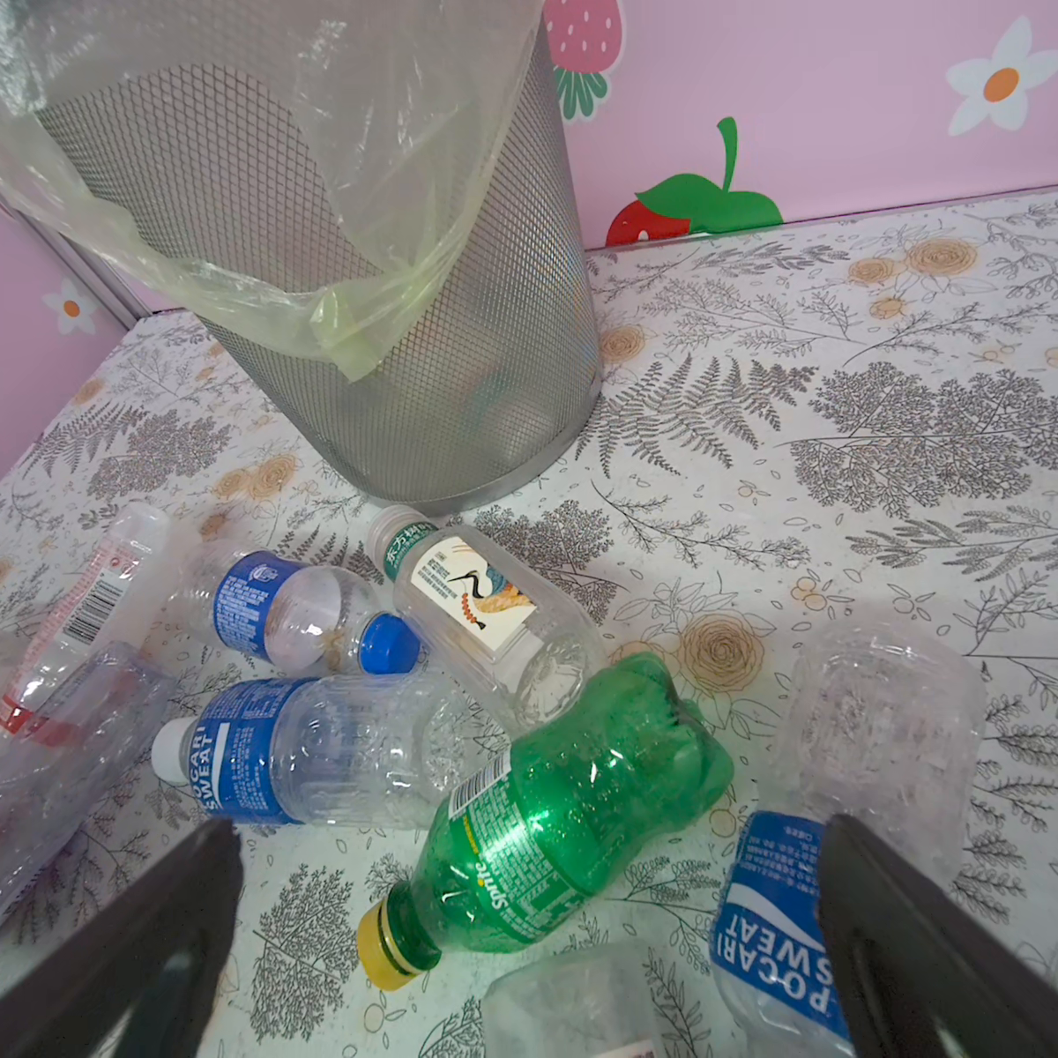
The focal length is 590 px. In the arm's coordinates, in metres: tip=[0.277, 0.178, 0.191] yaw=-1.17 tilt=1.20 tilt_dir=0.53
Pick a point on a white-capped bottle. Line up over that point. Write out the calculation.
White-capped bottle: at (507, 633)
Where the gripper would land: (665, 974)
Error right in the image ≈ -0.041 m
Error up in the image ≈ 0.105 m
Image right, in the arm's axes = (cos(yaw), sin(yaw)) = (cos(-1.17), sin(-1.17)) = (0.390, -0.921)
Image up, in the arm's axes = (-sin(yaw), cos(yaw)) = (0.921, 0.390)
Move = error right × image right + error up × image up = -0.041 × (0.390, -0.921) + 0.105 × (0.921, 0.390) = (0.081, 0.079) m
Goal = tip + move = (0.277, 0.178) + (0.081, 0.079) = (0.358, 0.257) m
Distance to move = √(0.081² + 0.079²) = 0.113 m
Lined up already (within 0.02 m)? 0.113 ≥ 0.02, so no
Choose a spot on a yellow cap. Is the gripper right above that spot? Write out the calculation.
Yellow cap: at (390, 972)
Where the gripper would land: (665, 974)
Error right in the image ≈ -0.102 m
Error up in the image ≈ 0.002 m
Image right, in the arm's axes = (cos(yaw), sin(yaw)) = (cos(-1.17), sin(-1.17)) = (0.390, -0.921)
Image up, in the arm's axes = (-sin(yaw), cos(yaw)) = (0.921, 0.390)
Move = error right × image right + error up × image up = -0.102 × (0.390, -0.921) + 0.002 × (0.921, 0.390) = (-0.038, 0.095) m
Goal = tip + move = (0.277, 0.178) + (-0.038, 0.095) = (0.239, 0.273) m
Distance to move = √((-0.038)² + 0.095²) = 0.102 m
Lined up (within 0.02 m)? 0.102 ≥ 0.02, so no
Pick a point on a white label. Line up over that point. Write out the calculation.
White label: at (454, 575)
Where the gripper would land: (665, 974)
Error right in the image ≈ -0.070 m
Error up in the image ≈ 0.143 m
Image right, in the arm's axes = (cos(yaw), sin(yaw)) = (cos(-1.17), sin(-1.17)) = (0.390, -0.921)
Image up, in the arm's axes = (-sin(yaw), cos(yaw)) = (0.921, 0.390)
Move = error right × image right + error up × image up = -0.070 × (0.390, -0.921) + 0.143 × (0.921, 0.390) = (0.104, 0.120) m
Goal = tip + move = (0.277, 0.178) + (0.104, 0.120) = (0.381, 0.298) m
Distance to move = √(0.104² + 0.120²) = 0.159 m
Lined up already (within 0.02 m)? 0.159 ≥ 0.02, so no
